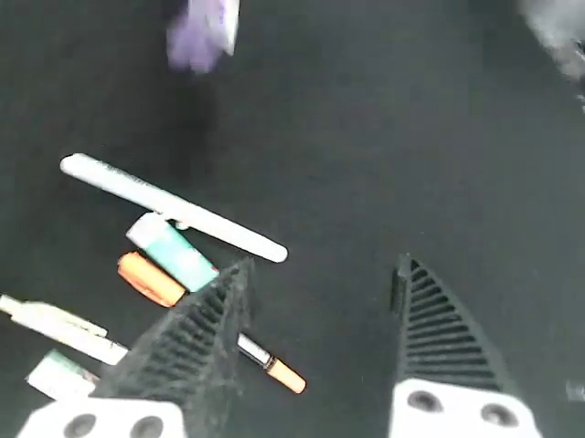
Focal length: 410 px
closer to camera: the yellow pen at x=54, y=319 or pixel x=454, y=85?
The yellow pen at x=54, y=319.

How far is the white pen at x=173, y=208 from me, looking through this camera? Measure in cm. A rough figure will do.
Roughly 26 cm.

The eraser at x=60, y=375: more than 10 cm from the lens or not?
Yes.

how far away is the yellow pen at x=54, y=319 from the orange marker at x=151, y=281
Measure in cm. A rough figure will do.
Roughly 6 cm.

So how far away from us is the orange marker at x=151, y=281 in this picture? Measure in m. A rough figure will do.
Roughly 0.25 m.

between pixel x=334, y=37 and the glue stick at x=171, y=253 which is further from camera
Pixel x=334, y=37.

